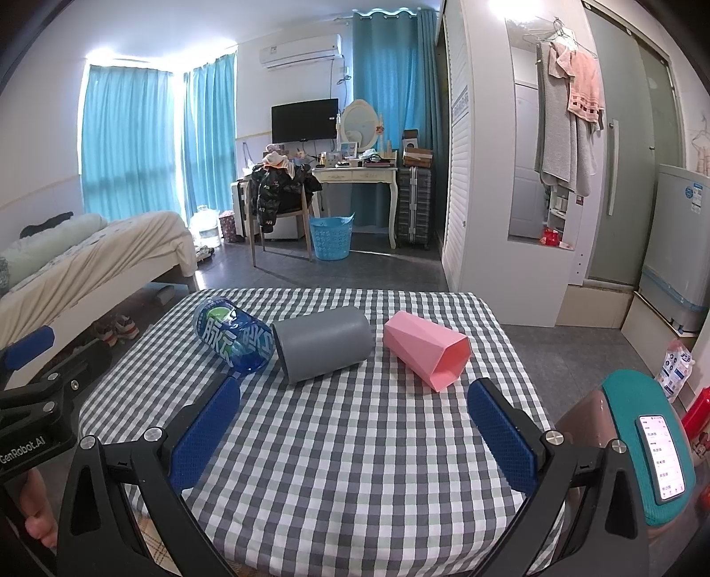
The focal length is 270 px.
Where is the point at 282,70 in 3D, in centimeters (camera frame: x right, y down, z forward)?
(-79.4, -249.5, 214.3)

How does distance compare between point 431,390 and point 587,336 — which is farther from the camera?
point 587,336

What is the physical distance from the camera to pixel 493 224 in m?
1.066

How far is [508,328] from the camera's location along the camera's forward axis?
1.240 metres

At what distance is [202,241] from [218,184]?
97.3 centimetres

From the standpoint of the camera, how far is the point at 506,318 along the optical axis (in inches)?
49.42

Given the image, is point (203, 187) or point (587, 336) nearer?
point (587, 336)

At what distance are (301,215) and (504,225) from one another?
6.629 feet

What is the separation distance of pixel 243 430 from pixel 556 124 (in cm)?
139.0

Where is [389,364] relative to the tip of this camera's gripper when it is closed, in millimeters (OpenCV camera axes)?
(43, 45, 202)

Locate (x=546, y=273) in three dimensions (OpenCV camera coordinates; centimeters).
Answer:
(94.0, -12.2, 109.6)

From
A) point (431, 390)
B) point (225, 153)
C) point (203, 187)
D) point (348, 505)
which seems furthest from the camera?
point (203, 187)

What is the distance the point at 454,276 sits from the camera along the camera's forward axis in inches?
56.09

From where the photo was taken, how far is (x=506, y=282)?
3.837ft

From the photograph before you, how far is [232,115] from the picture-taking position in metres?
2.570

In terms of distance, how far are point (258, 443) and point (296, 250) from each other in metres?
2.279

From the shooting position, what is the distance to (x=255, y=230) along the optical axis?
2348 millimetres

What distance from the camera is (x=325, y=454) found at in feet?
0.715

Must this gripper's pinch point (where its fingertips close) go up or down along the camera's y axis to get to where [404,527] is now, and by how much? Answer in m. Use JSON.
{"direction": "down", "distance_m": 0.138}

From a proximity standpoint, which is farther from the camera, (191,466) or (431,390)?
(431,390)

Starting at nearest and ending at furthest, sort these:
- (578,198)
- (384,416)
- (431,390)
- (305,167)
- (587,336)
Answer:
1. (384,416)
2. (431,390)
3. (578,198)
4. (587,336)
5. (305,167)

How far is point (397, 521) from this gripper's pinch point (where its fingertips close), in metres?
0.142

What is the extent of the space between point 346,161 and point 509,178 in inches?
64.80

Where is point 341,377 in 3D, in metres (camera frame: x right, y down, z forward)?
(-0.015, 0.092, 0.311)

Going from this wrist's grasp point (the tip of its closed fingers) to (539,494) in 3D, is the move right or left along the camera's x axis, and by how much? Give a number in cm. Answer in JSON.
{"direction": "right", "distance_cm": 4.3}

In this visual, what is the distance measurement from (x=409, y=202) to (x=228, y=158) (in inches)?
91.95

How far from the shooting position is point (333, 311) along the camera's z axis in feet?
1.029
